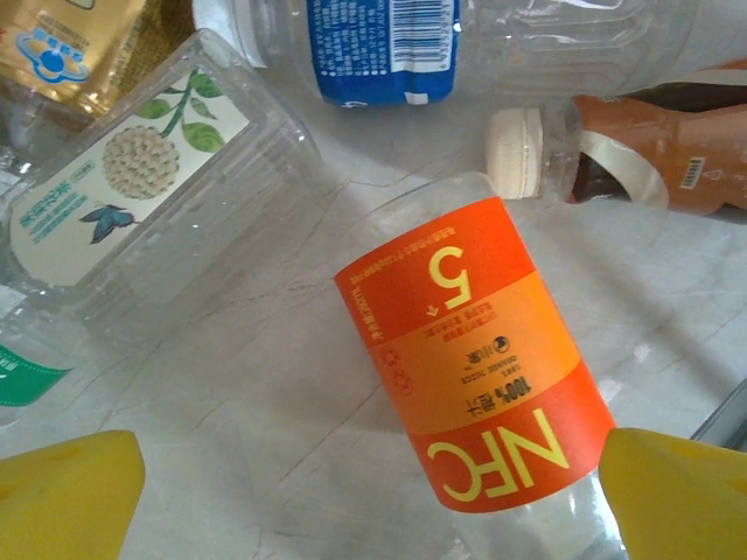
In the camera view, does sliding the orange-labelled bottle at <479, 373> toward the brown bottle at <654, 153> mean moving it right or left?
right
To separate the orange-labelled bottle at <479, 373> from the brown bottle at <654, 153> by inserting the gripper between them, on which side of the orange-labelled bottle at <479, 373> does it enter in the image, right or left?
right
